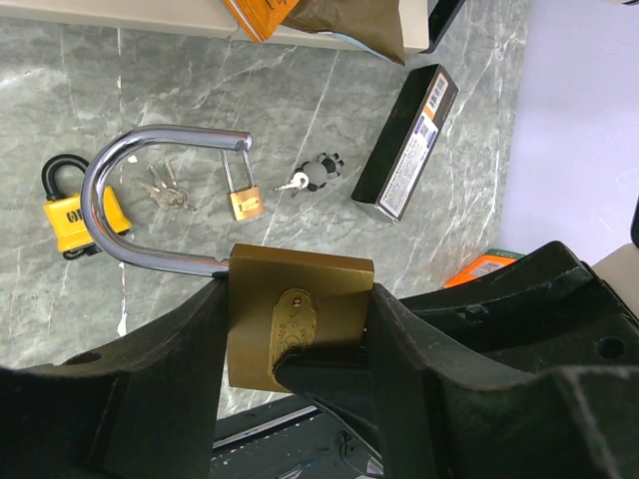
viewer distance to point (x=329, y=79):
41 centimetres.
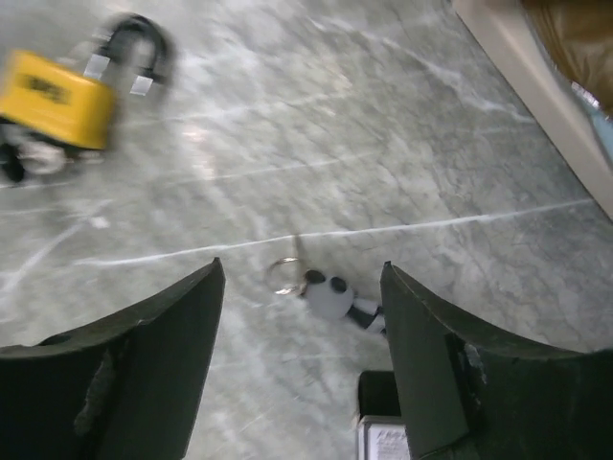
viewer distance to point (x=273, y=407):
24 centimetres.
